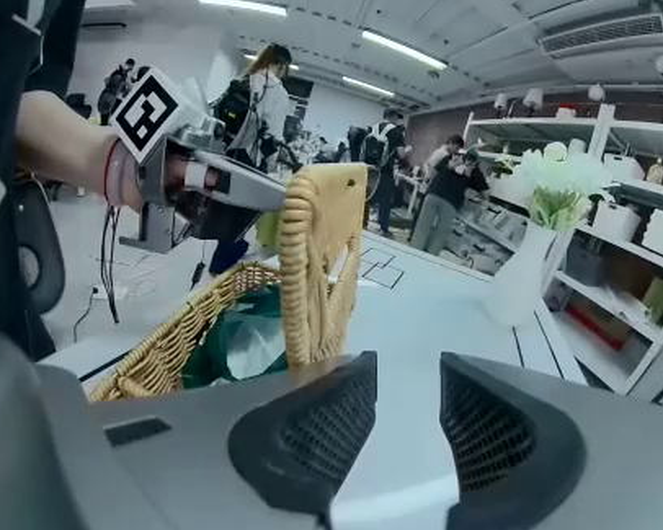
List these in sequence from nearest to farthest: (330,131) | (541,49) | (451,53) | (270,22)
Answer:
(541,49) < (451,53) < (270,22) < (330,131)

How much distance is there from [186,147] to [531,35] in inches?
121.68

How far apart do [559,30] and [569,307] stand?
283.5cm

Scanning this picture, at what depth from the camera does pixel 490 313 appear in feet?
1.333

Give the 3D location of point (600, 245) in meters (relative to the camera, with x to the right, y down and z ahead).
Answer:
(2.311, -0.103, 1.336)

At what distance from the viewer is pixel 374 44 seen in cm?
314.7

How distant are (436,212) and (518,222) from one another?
0.855 m

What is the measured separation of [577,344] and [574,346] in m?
0.062

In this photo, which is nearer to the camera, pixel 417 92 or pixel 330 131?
pixel 417 92

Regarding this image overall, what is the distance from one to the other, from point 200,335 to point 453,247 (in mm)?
2995

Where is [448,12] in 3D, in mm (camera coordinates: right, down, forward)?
(1075, -2813, 1686)

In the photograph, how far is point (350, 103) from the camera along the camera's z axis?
16.206 ft

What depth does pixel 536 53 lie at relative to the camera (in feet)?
5.191

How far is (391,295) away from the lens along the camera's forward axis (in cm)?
45.0

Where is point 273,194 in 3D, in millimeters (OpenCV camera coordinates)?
(-56, -64, 231)

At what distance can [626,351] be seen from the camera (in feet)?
3.395

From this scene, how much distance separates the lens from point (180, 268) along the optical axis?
6.293ft

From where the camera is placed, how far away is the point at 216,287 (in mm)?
238

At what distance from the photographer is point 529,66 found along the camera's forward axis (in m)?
1.894

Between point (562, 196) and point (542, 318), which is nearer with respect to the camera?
point (562, 196)

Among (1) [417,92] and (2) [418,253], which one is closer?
(2) [418,253]

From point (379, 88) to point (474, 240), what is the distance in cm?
412.3

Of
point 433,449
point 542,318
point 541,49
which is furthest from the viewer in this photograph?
point 541,49
